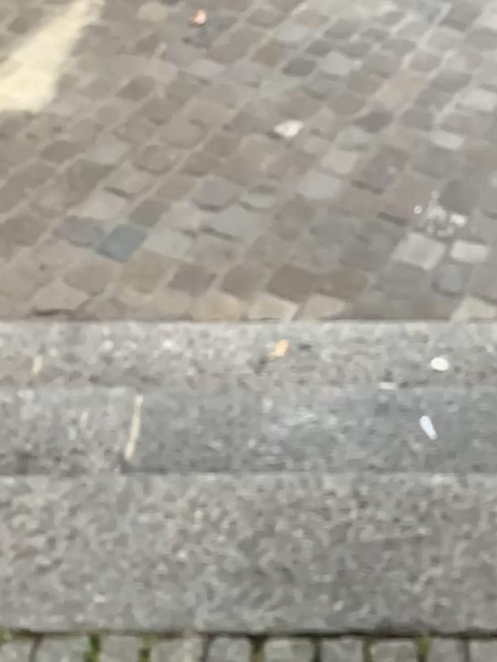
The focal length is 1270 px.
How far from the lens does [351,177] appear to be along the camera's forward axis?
2.97 metres

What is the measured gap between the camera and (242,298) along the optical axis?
2708mm

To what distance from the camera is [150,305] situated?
2.70 m

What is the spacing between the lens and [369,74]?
326 cm

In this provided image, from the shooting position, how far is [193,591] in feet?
5.65

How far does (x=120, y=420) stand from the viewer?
2174 mm

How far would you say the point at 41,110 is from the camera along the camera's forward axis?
323 centimetres

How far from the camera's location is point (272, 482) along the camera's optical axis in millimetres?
1893

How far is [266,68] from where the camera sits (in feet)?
10.9

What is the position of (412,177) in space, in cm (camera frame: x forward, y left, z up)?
(296, -38, 36)
